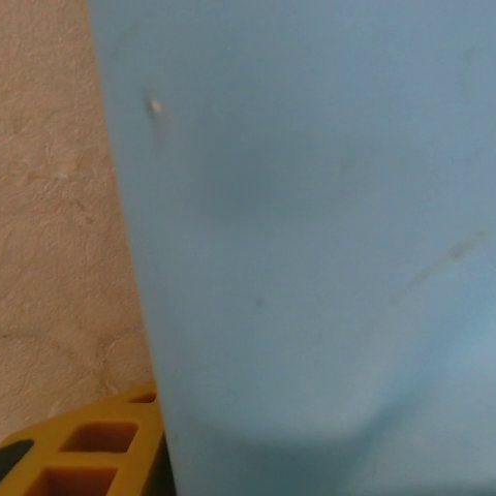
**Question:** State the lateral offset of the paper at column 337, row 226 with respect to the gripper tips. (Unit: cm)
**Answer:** 1.4 centimetres to the right

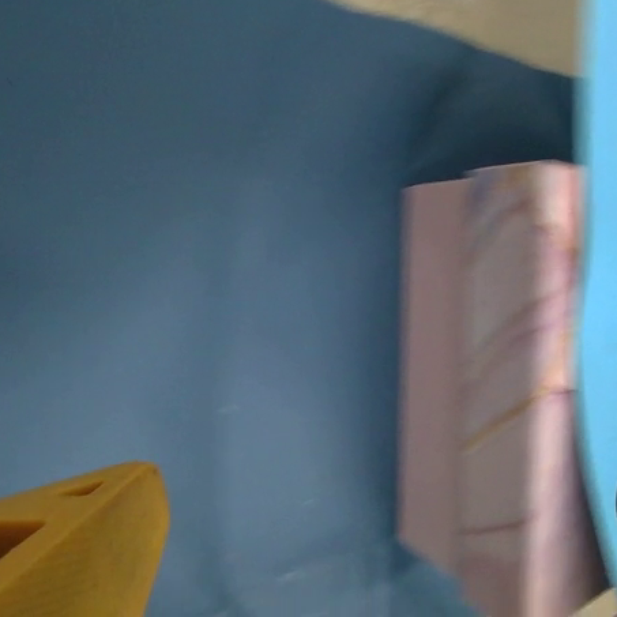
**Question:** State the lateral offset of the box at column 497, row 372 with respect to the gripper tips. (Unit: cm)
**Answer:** 3.6 centimetres to the right

